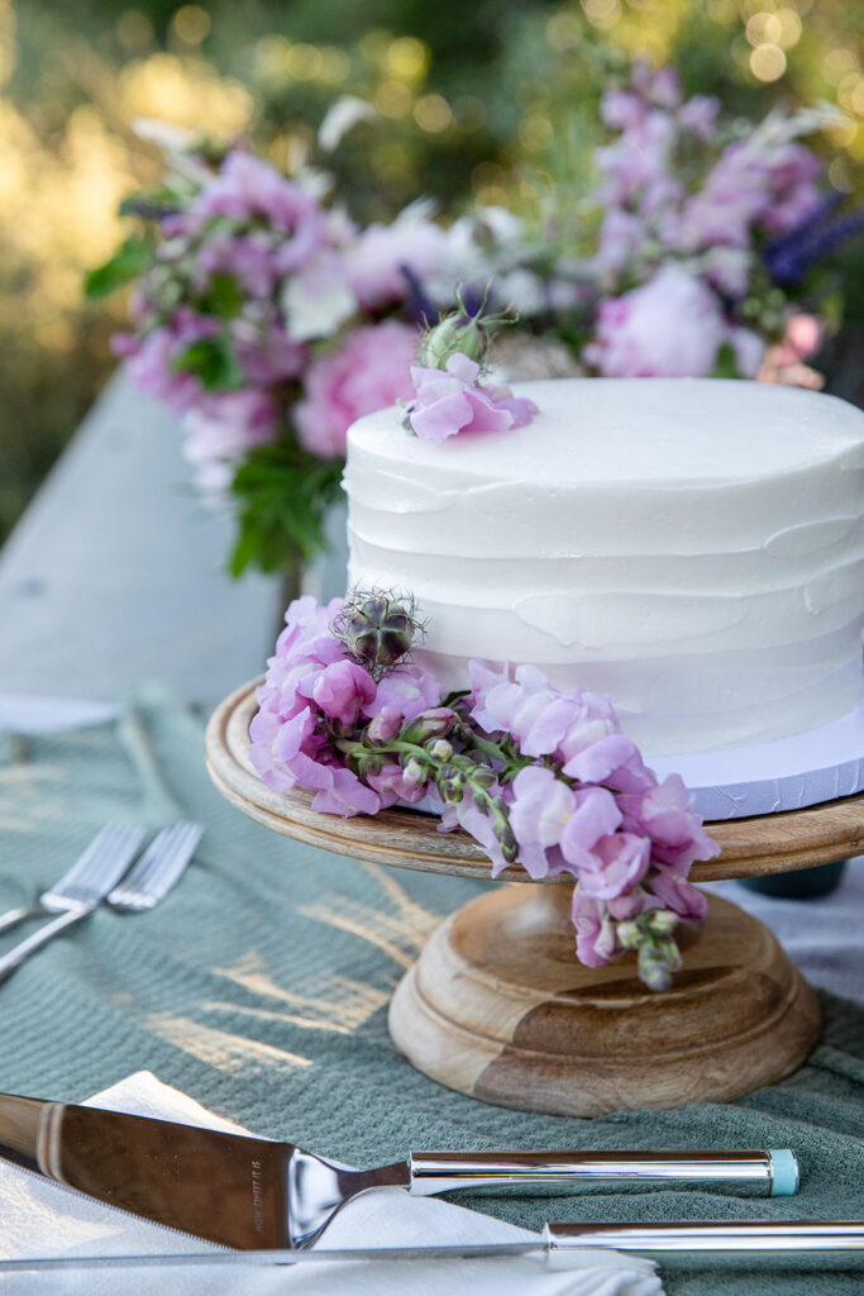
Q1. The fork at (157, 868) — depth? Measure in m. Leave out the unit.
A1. 1.046

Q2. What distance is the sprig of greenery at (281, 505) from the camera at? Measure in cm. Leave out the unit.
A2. 116.3

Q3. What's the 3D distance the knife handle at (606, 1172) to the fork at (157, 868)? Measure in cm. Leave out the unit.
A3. 37.5

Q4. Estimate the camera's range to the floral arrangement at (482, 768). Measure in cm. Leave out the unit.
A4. 69.5

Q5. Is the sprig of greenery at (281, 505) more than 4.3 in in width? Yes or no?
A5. no

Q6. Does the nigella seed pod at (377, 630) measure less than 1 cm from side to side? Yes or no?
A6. no

